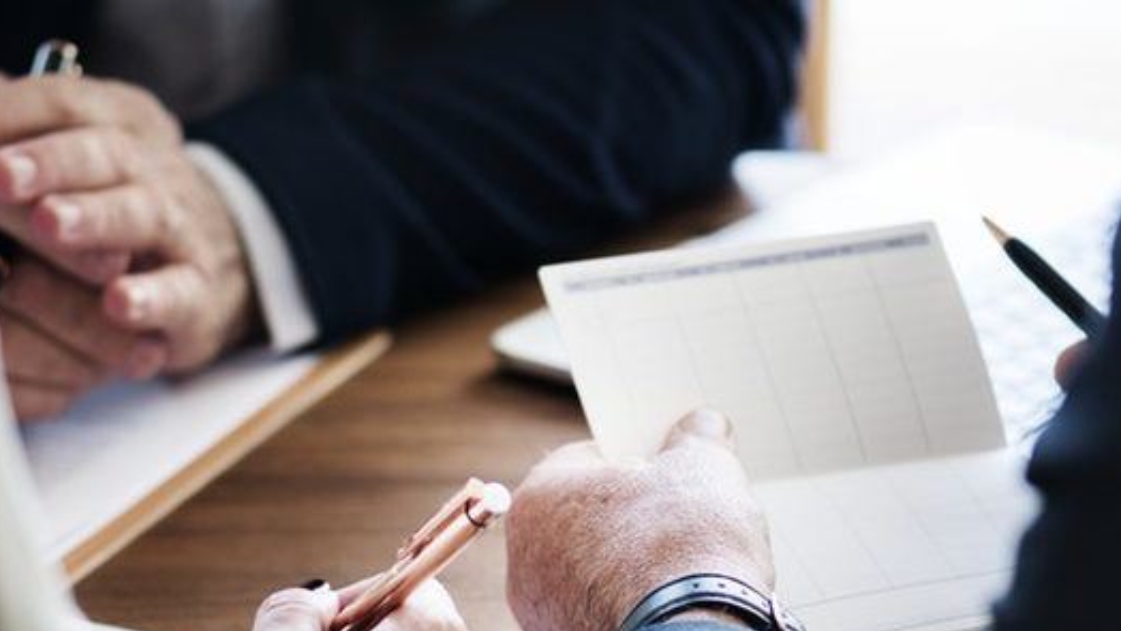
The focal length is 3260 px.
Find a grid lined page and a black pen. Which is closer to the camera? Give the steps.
Grid lined page: pixel (820, 413), depth ~ 123.0 cm
Black pen: pixel (41, 69), depth ~ 139.8 cm
Comparison: 123.0 < 139.8
Closer: grid lined page
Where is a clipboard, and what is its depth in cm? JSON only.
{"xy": [165, 445], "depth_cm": 131.9}
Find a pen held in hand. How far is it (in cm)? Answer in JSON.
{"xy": [390, 589], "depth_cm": 109.0}
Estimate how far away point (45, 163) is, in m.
1.34
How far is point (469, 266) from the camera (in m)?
1.45
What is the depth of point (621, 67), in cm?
152.0
